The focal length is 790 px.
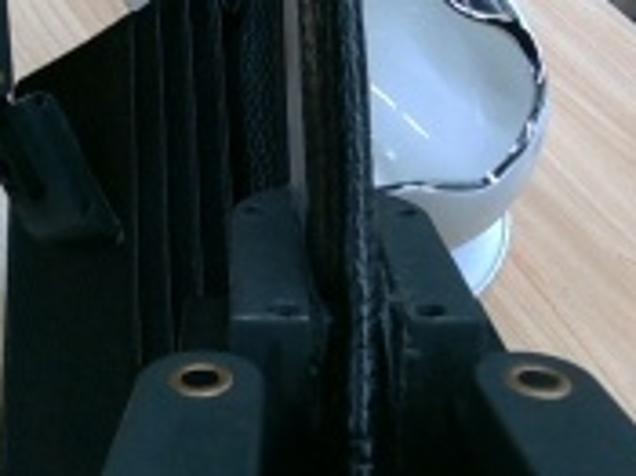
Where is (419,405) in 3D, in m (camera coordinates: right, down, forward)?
(0.010, 0.016, 0.080)

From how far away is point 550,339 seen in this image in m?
0.36

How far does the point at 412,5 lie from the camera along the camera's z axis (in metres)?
0.30

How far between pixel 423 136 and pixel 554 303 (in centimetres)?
14.2

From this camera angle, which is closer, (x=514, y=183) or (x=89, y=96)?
(x=89, y=96)

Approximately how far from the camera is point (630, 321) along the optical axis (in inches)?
15.12

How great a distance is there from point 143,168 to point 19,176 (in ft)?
0.12

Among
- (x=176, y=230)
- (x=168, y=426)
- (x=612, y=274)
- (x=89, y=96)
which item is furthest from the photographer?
(x=612, y=274)

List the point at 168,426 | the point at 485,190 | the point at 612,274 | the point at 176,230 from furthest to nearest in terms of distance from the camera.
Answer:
the point at 612,274 → the point at 485,190 → the point at 176,230 → the point at 168,426

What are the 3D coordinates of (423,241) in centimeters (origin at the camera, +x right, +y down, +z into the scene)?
(1.2, 0.0, 9.6)

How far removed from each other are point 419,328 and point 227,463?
0.03 meters

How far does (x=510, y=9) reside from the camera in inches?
11.46

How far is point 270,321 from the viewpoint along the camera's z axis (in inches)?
3.11

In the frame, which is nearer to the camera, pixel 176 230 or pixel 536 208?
pixel 176 230

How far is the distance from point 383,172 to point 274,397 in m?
0.19

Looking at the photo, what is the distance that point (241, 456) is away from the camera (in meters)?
0.06

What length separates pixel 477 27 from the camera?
0.29m

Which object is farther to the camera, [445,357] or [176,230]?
[176,230]

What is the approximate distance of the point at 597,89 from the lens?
491 millimetres

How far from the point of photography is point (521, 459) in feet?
0.21

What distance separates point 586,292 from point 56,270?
10.48 inches

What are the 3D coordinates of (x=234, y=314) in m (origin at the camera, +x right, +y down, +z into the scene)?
(-0.009, 0.008, 0.080)

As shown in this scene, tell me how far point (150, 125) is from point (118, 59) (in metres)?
0.03
